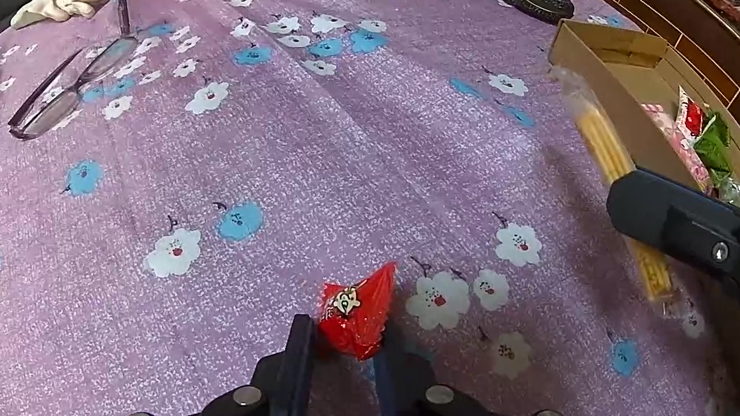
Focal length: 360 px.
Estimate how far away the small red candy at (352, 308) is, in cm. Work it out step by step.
True span ≈ 2.3 cm
Opposite edges: (320, 304), (389, 313)
Apparent span = sqrt((389 - 320)^2 + (313 - 304)^2) = 70 px
Distance = focal length * true span / apparent span = 360 * 2.3 / 70 = 11.8 cm
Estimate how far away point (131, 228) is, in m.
0.150
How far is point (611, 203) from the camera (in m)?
0.085
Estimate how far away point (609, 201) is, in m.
0.085
